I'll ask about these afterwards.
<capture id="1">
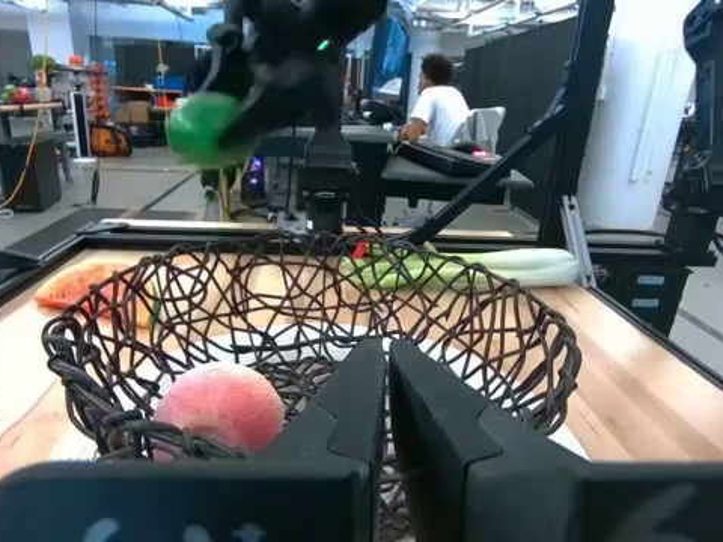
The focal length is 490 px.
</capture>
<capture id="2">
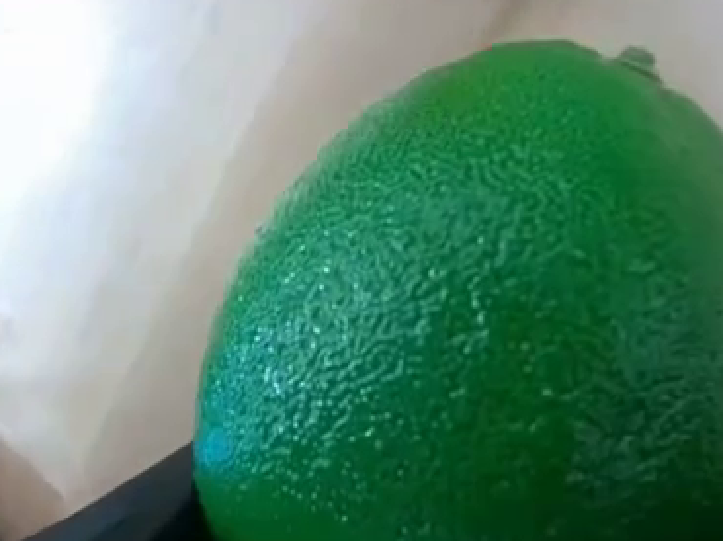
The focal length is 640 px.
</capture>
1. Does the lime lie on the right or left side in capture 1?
left
